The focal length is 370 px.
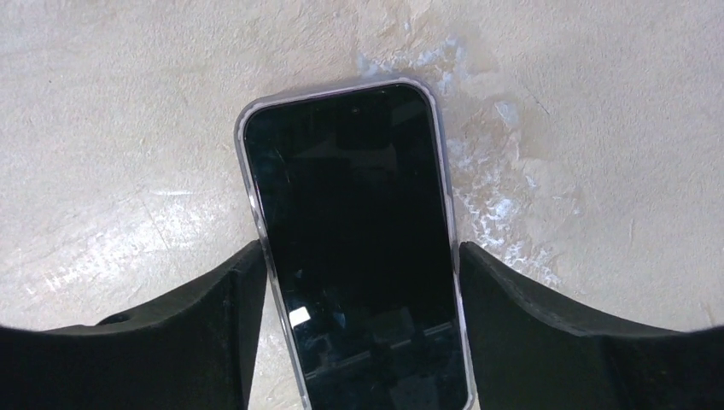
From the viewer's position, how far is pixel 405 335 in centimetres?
15.7

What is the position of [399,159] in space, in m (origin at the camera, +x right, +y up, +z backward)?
(0.012, 0.020, -0.141)

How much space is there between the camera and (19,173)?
142 mm

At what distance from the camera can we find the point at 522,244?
0.533 feet

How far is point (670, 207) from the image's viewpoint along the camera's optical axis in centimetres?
16.4

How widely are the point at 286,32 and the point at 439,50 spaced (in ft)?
0.192

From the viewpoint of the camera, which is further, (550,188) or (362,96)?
(550,188)

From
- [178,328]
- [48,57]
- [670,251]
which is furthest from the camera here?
[670,251]

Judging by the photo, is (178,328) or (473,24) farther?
(473,24)

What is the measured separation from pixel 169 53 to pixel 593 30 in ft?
0.538

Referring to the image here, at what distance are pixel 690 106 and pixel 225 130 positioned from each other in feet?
0.631

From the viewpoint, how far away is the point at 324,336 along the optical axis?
15.4 centimetres

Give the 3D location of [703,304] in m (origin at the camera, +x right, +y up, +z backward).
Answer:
(0.160, -0.045, -0.176)

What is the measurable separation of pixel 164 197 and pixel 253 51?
6.7cm

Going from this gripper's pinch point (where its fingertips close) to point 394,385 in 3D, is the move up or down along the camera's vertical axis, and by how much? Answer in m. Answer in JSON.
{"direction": "down", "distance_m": 0.061}

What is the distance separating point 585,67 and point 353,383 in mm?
163

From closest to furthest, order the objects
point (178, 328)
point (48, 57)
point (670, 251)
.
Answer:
point (178, 328) < point (48, 57) < point (670, 251)

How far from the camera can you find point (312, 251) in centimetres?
14.5

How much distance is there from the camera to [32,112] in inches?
5.41

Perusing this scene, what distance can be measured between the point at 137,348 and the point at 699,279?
225mm

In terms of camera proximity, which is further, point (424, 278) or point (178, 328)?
point (424, 278)

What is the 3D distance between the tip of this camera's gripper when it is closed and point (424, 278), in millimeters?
28

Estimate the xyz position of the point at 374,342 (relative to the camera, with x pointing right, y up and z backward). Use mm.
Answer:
(2, -55, -156)

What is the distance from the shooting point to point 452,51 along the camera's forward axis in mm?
143

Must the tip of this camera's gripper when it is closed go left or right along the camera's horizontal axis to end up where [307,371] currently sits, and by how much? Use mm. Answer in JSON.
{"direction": "left", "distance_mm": 24}

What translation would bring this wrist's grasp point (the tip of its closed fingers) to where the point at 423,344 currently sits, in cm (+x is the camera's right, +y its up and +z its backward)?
(2.5, -4.2, -0.9)

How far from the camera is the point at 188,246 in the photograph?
0.500 feet
